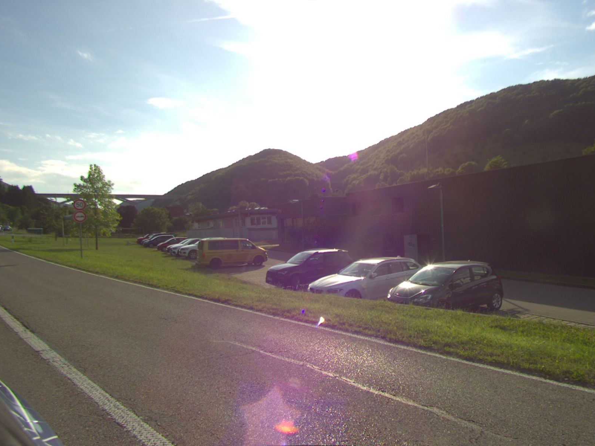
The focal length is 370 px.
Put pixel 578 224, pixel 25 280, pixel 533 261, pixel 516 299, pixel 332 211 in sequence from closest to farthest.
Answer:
pixel 25 280 < pixel 516 299 < pixel 578 224 < pixel 533 261 < pixel 332 211

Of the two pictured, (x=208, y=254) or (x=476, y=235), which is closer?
(x=476, y=235)

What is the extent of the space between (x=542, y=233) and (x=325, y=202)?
812 inches

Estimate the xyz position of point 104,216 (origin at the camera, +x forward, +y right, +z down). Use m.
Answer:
(35.83, -18.07, -0.59)

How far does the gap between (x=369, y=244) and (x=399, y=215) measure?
3.29 meters

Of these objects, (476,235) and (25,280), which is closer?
(25,280)

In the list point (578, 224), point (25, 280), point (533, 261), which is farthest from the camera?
point (533, 261)

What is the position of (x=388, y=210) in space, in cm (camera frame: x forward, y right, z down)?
(2843, 707, -96)

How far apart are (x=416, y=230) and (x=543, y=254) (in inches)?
340

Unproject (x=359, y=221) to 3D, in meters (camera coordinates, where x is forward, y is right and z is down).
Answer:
(31.63, 5.34, -0.14)

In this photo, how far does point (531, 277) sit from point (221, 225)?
6290 centimetres

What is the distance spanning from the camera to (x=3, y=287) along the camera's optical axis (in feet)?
33.3

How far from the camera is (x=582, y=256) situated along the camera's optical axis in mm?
17051

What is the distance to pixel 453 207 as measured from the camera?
76.2 ft

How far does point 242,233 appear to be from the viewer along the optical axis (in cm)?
6390

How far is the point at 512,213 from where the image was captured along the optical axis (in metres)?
19.9

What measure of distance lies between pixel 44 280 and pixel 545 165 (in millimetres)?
21765

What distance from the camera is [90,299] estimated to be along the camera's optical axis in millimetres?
8342

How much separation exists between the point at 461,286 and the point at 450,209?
14569mm

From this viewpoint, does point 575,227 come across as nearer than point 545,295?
No

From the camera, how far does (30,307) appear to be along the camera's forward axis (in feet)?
24.1

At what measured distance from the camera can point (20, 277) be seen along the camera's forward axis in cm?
1246

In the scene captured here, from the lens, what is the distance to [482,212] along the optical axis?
70.4ft
